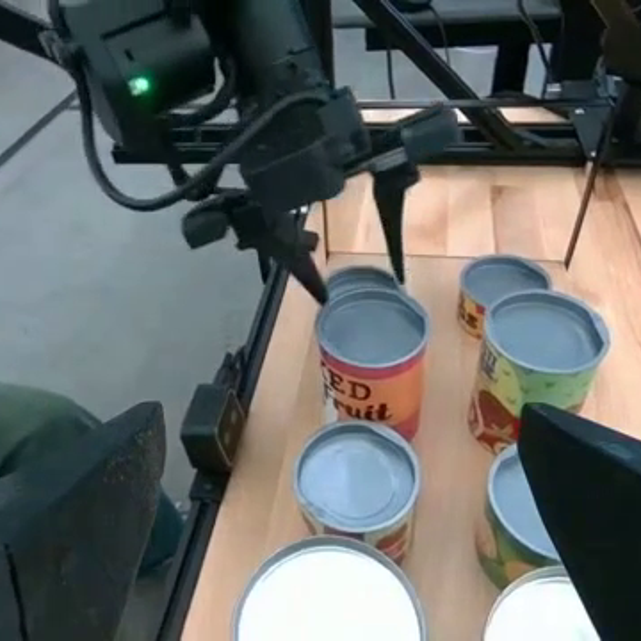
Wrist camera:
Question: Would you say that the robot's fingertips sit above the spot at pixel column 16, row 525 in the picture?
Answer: Yes

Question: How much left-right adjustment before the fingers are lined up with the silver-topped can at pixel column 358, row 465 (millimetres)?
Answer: Right 21 millimetres

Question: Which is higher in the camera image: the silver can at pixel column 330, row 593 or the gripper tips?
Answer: The gripper tips

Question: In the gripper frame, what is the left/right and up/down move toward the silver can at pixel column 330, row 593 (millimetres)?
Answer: Right 2 millimetres, down 115 millimetres

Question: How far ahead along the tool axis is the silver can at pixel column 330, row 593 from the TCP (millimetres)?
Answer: 73 millimetres

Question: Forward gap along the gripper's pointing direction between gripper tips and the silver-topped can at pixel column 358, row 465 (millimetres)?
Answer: 163 millimetres

